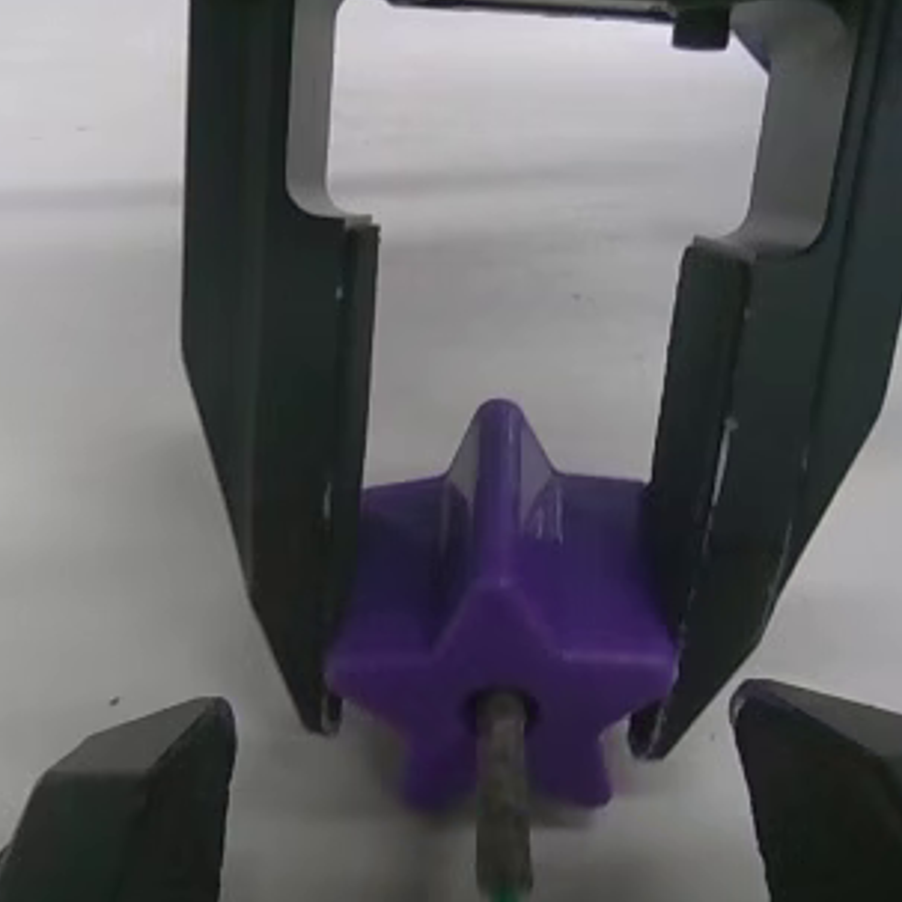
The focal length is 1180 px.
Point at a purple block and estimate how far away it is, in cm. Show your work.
Location: (504, 567)
Opposite edges: (348, 607), (651, 602)
Apparent span = sqrt((651 - 348)**2 + (607 - 602)**2) = 303 px
Actual span ~ 2.8 cm
Depth = focal length * actual span / apparent span = 1180 * 2.8 / 303 = 10.9 cm
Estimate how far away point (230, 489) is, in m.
0.11
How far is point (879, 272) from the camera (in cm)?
9.6
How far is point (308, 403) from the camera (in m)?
0.10
